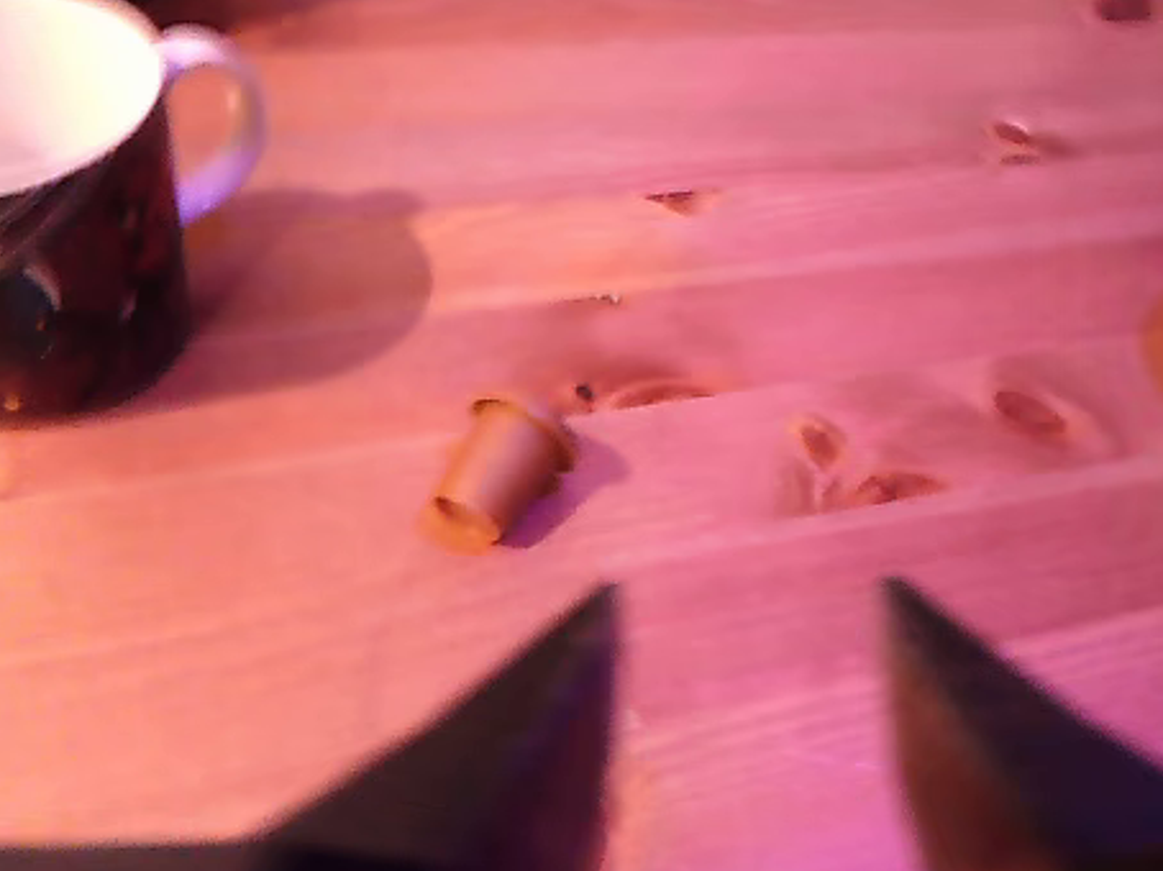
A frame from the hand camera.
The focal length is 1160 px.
1.1 cm: is the toppled coffee capsule wider than that?
Yes
Could you tell me how long the toppled coffee capsule is in the real world?
About 4.0 cm.
For this image, determine the depth of the counter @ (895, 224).
Maybe 39.2 cm.
Checking: how far is the dark mug from my camera right now?
23.9 cm or so.
